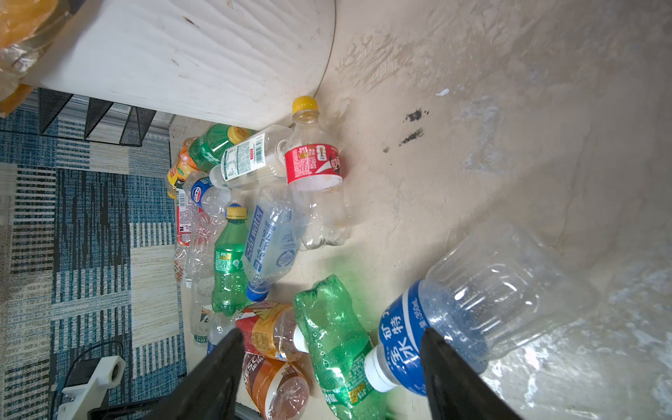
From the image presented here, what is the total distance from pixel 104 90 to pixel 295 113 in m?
0.169

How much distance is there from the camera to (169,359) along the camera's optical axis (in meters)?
0.679

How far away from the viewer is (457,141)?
0.196 metres

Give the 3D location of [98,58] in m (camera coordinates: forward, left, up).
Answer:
(0.176, 0.174, 0.104)

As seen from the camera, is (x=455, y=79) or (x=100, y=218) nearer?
(x=455, y=79)

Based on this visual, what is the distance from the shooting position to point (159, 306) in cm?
69.2

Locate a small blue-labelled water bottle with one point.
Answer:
(473, 309)

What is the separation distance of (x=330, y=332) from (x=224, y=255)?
0.712 feet

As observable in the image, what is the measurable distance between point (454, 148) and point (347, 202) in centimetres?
12.0

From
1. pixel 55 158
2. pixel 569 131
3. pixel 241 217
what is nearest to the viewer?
pixel 569 131

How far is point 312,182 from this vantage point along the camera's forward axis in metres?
0.235

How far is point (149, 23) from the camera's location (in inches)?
6.89

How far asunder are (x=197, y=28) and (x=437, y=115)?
8.33 inches

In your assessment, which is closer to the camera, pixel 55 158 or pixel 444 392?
pixel 444 392

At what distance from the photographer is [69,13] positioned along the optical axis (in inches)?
5.73

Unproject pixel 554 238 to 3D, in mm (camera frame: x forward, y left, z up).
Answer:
(156, -147, -19)

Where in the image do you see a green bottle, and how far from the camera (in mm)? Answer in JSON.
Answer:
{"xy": [334, 334], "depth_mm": 218}

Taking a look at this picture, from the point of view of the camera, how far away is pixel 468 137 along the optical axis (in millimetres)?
190

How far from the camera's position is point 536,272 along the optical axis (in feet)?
0.387
